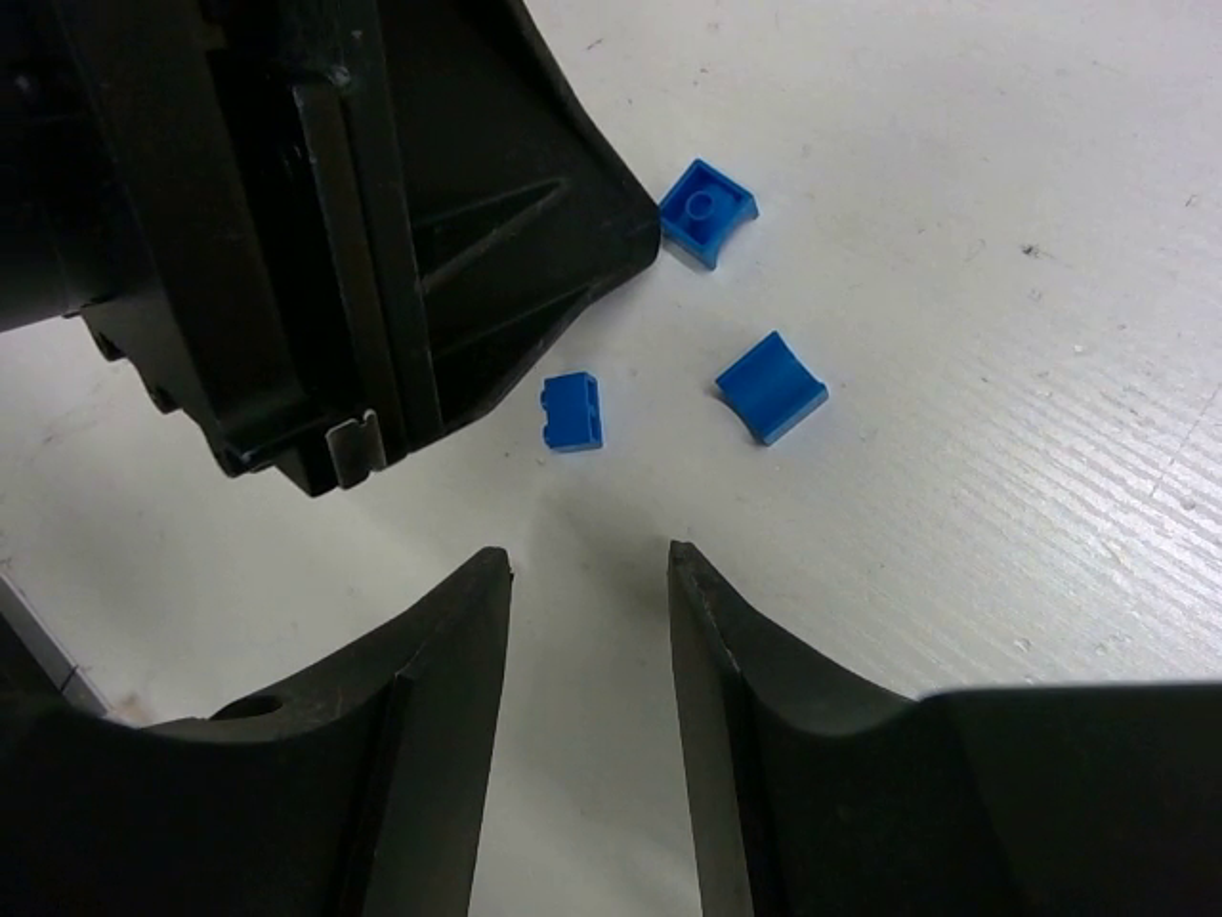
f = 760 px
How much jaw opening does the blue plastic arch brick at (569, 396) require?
12mm.
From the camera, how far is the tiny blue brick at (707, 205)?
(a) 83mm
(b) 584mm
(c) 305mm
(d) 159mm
d
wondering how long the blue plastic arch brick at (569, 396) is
17mm.
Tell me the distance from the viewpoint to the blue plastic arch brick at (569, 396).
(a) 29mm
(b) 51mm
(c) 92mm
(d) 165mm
d
